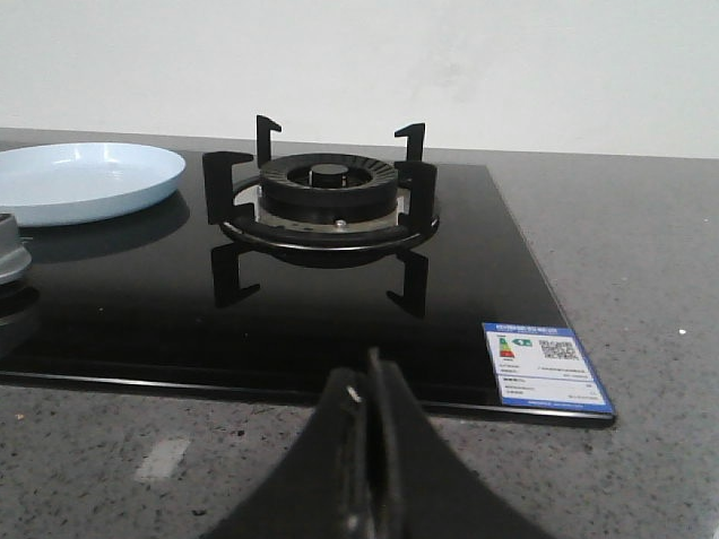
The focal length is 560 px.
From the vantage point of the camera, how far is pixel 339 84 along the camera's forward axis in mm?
678

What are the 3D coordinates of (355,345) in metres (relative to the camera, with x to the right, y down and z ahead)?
(-0.002, 0.038, 0.277)

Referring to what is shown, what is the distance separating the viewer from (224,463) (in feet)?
0.697

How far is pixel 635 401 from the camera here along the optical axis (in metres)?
0.256

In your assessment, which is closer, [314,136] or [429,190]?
[429,190]

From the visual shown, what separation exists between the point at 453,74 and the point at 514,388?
506mm

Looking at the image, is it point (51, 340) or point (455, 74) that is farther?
point (455, 74)

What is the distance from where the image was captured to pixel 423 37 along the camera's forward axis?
0.648m

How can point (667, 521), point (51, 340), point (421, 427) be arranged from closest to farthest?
point (421, 427)
point (667, 521)
point (51, 340)

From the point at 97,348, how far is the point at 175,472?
9.2cm

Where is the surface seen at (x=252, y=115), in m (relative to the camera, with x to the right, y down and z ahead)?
(-0.136, -0.195, 0.703)

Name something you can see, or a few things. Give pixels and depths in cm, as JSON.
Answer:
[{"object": "smooth pale blue plate", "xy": [87, 180], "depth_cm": 49.7}]

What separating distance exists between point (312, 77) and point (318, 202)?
1.112 feet

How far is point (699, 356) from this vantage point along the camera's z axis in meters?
0.292

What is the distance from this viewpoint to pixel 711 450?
0.756ft

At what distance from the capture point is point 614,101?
26.28 inches

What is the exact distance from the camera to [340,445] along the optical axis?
3.27 inches

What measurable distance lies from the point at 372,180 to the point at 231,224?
0.116m
